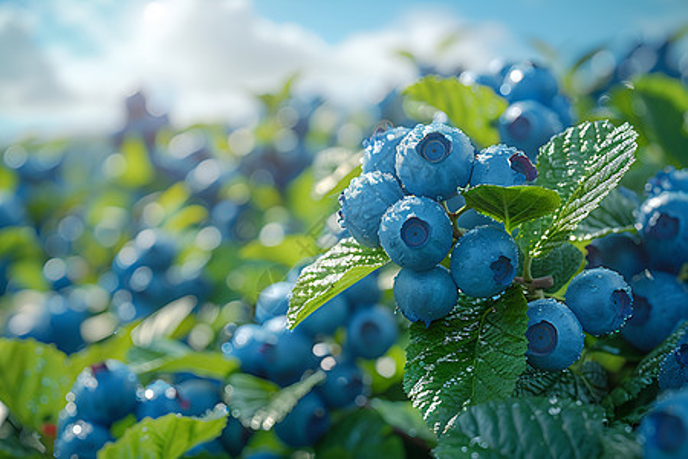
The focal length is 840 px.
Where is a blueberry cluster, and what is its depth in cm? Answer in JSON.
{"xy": [427, 219], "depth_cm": 16.1}
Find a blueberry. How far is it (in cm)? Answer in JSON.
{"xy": [434, 161], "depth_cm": 16.4}
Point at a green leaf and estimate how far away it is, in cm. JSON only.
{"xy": [467, 357], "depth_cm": 16.9}
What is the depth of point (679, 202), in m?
0.197
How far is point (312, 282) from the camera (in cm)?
17.3
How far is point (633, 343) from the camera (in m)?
0.196
